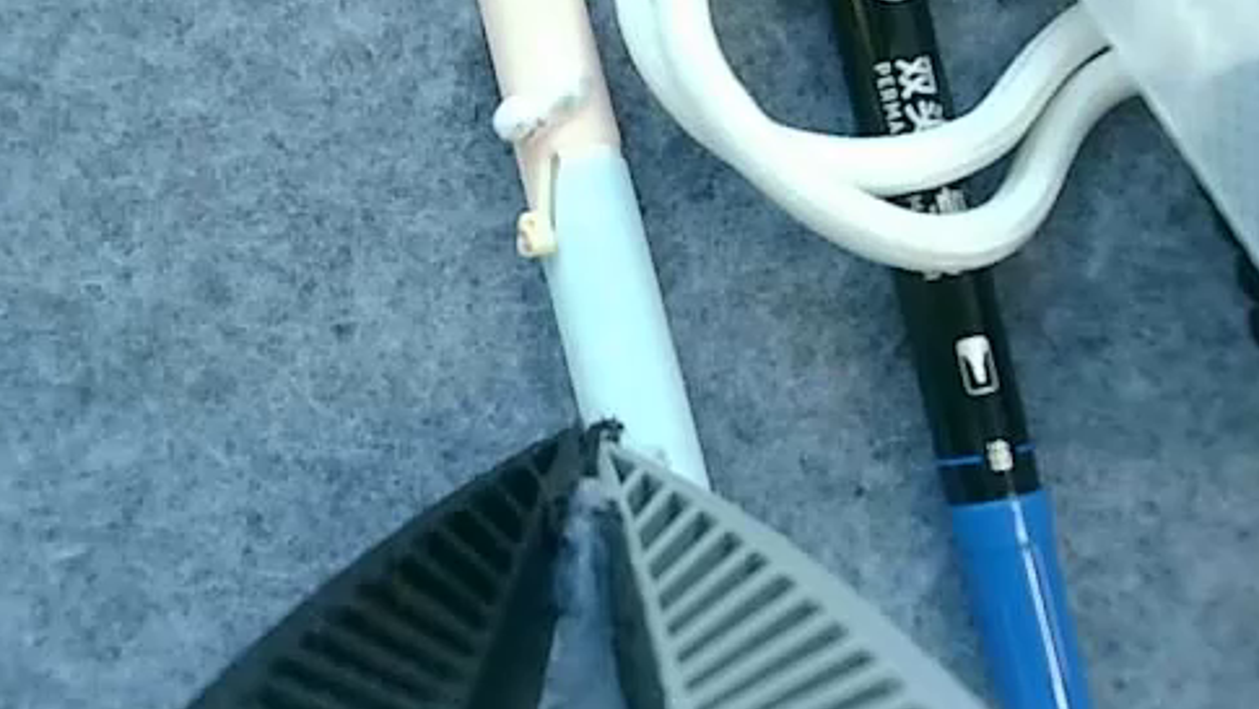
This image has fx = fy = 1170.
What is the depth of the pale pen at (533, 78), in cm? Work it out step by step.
Physical size ~ 1.1 cm
Opposite edges: (499, 88), (597, 62)
Apparent size = sqrt((597 - 499)**2 + (88 - 62)**2) = 101 px
Depth = focal length * physical size / apparent size = 1170 * 1.1 / 101 = 12.7 cm
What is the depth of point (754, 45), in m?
0.137
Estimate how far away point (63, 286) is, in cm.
14.4
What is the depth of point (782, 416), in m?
0.132
